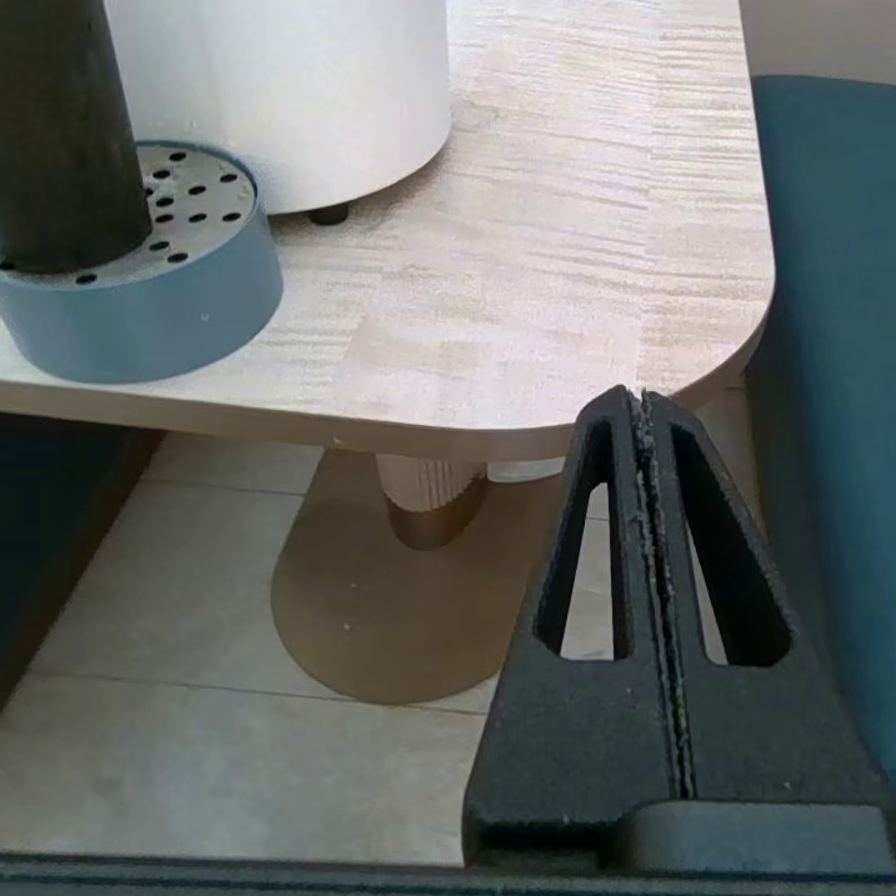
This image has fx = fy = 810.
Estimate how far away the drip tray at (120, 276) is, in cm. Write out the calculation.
Real span ≈ 11.2 cm
Opposite edges: (5, 325), (265, 215)
Span in pixels = √((265 - 5)² + (325 - 215)²) = 282 px
Depth = focal length · real span / span in pixels = 810 · 11.2 / 282 = 32.2 cm
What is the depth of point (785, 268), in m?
0.943
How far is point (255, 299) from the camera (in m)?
0.355
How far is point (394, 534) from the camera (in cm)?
113.9
